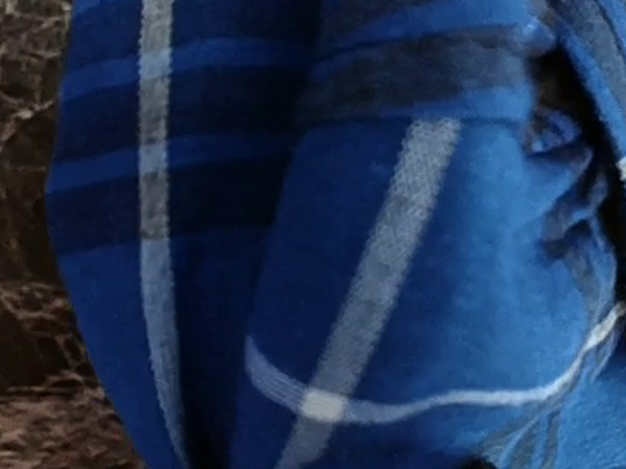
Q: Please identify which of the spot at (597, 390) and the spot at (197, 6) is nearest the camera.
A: spot at (197, 6)
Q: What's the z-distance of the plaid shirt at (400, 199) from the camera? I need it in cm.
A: 5.2
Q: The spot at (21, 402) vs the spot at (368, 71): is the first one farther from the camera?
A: yes
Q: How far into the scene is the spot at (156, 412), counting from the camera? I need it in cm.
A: 6.5
